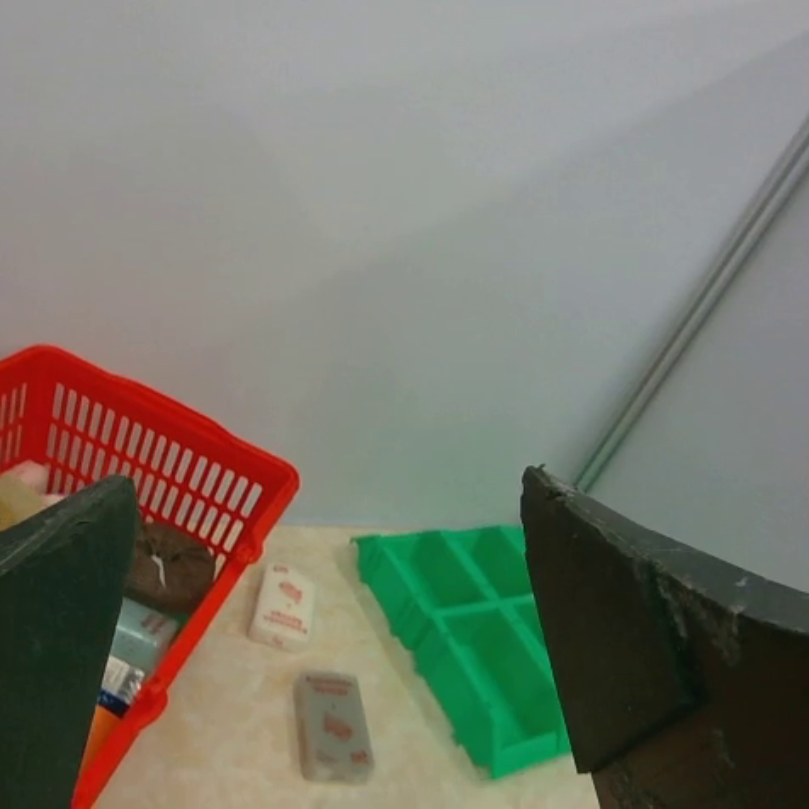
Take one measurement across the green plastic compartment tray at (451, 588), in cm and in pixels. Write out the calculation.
True span ≈ 32.0 cm
Edge pixels: (436, 531), (488, 770)
Span in pixels = sqrt((488 - 436)^2 + (770 - 531)^2) = 245 px
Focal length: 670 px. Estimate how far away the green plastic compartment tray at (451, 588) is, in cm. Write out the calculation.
Distance from the camera = focal length * true span / span in pixels = 670 * 32.0 / 245 = 87.5 cm
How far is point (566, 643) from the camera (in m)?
0.118
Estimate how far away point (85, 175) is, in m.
0.638
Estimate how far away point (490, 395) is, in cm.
97.5
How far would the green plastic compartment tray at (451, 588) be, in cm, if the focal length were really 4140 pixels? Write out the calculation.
Distance from the camera = focal length * true span / span in pixels = 4140 * 32.0 / 245 = 540.7 cm
